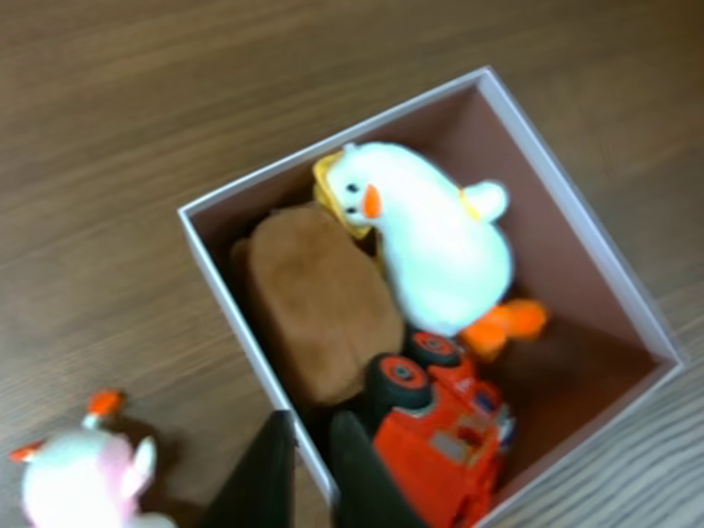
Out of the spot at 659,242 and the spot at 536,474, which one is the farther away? the spot at 659,242
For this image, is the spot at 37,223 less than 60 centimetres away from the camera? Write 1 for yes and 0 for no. 1
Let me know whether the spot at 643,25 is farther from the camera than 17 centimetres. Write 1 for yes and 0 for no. 1
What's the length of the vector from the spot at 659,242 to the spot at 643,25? 20.1 centimetres
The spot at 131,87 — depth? 31.6 centimetres
